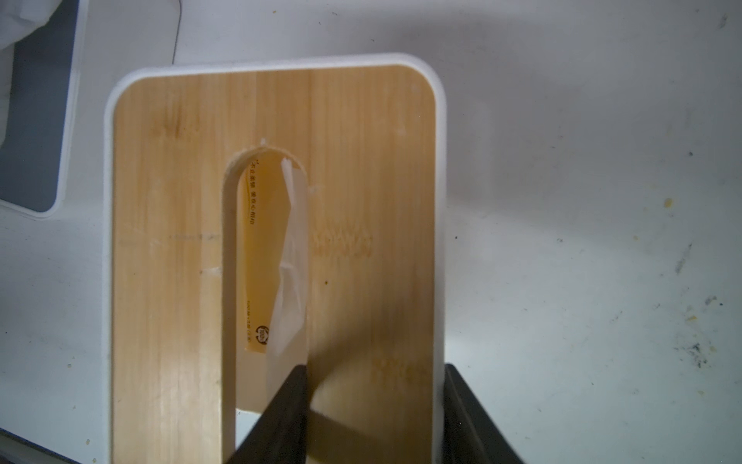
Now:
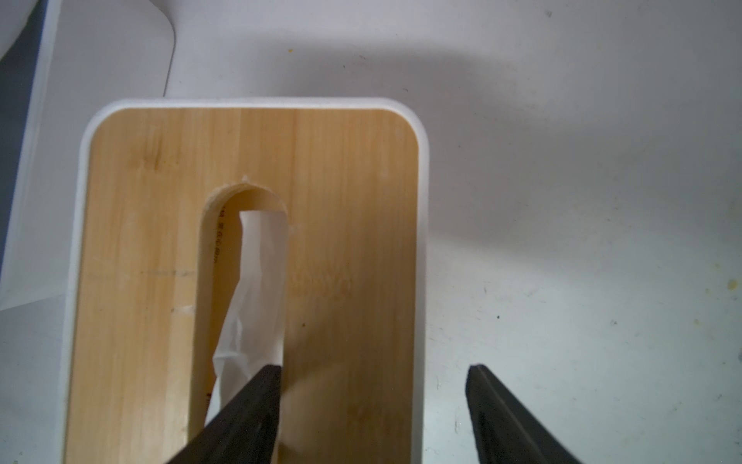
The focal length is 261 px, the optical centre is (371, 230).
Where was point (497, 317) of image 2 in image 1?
[456, 237]
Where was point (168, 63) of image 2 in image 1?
[177, 30]
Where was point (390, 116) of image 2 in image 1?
moved
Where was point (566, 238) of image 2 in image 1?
[516, 165]
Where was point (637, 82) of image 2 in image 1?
[580, 19]
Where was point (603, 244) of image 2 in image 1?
[550, 169]
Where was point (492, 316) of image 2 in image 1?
[452, 236]
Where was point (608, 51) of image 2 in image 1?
out of view
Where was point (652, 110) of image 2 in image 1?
[594, 44]
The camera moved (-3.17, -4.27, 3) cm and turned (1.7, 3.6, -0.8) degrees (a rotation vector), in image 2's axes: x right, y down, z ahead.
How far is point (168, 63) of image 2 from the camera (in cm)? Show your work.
Match in image 1: (177, 30)
Lens distortion: small, but non-square pixels can throw off triangulation
Estimated depth ≈ 17.3 cm
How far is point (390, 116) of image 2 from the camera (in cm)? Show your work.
Match in image 1: it moved, so can't triangulate
Estimated depth ≈ 8.6 cm
